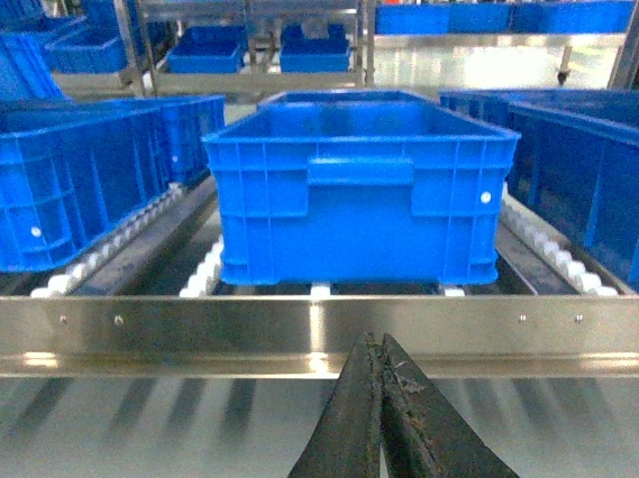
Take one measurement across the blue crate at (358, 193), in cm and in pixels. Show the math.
True size ≈ 29.2 cm
Edges: (219, 194), (500, 192)
Size in pixels = √((500 − 219)² + (194 − 192)²) = 281 px
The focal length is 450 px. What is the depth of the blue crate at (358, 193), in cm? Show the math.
Distance from the camera = focal length × true size ÷ size in pixels = 450 × 29.2 ÷ 281 = 46.8 cm
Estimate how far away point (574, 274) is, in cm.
54.3
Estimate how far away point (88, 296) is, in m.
0.464
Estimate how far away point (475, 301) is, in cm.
45.3
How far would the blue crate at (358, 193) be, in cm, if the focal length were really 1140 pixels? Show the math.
Distance from the camera = focal length × true size ÷ size in pixels = 1140 × 29.2 ÷ 281 = 118.5 cm
